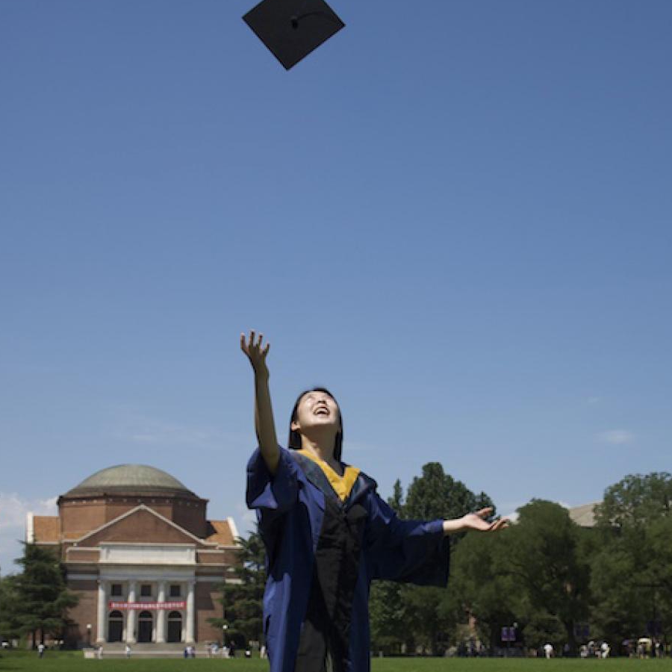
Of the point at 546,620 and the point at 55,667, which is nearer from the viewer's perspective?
the point at 55,667

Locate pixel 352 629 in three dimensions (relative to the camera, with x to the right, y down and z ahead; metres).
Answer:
(0.07, 1.24, 4.72)

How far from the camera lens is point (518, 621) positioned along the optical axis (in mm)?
70749

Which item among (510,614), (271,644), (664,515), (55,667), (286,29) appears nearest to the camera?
(271,644)

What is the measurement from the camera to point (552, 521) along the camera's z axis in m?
66.3

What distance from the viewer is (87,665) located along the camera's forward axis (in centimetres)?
4917

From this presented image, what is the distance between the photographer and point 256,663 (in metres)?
55.1

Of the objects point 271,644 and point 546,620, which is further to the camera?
point 546,620

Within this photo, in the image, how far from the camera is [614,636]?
238 feet

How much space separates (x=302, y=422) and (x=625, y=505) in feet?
200

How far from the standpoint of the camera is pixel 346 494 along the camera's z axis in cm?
492

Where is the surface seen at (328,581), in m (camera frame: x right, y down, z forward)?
(-0.03, 1.02, 4.66)

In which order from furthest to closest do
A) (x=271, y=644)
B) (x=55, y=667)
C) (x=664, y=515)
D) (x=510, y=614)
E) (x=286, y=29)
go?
1. (x=510, y=614)
2. (x=664, y=515)
3. (x=55, y=667)
4. (x=286, y=29)
5. (x=271, y=644)

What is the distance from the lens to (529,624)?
6762 cm

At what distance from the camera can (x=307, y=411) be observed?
513 cm

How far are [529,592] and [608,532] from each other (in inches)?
244

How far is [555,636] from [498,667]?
111 ft

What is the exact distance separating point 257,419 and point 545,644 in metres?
68.5

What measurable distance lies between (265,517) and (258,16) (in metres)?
2.90

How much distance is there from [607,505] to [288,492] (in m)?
61.1

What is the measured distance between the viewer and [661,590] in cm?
6128

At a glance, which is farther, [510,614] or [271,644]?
[510,614]

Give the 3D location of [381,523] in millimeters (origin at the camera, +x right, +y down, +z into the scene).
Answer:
(205, 854, 5073)
